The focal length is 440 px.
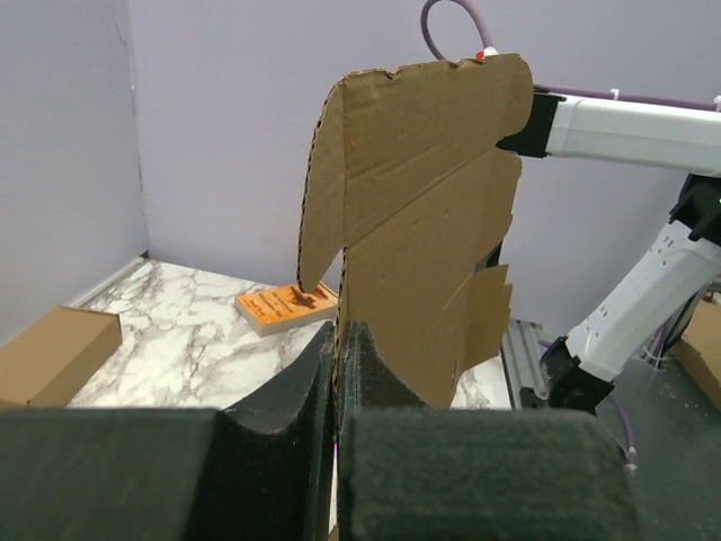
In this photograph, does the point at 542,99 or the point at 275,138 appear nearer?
the point at 542,99

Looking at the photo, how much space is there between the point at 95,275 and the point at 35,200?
0.193 metres

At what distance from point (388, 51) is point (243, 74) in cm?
25.0

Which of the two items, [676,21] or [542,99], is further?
[676,21]

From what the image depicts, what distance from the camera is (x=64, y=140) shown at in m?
0.657

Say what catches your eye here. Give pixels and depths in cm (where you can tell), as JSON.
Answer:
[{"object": "orange booklet", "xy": [286, 308], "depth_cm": 77.7}, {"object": "paper box", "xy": [417, 225]}]

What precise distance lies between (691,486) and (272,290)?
704 millimetres

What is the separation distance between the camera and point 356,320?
0.154m

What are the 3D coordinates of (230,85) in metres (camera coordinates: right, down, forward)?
(-0.233, -0.332, 0.762)

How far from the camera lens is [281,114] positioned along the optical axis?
0.773 meters

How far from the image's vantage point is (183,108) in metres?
0.793

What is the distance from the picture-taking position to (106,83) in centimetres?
71.8

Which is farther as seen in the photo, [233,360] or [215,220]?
[215,220]

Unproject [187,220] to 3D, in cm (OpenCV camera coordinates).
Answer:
(-36.2, -11.5, 90.0)

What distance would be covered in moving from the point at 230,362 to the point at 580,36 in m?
0.716

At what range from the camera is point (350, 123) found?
0.404ft

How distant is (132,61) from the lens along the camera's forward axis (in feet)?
2.509

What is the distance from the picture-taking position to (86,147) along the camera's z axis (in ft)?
2.309
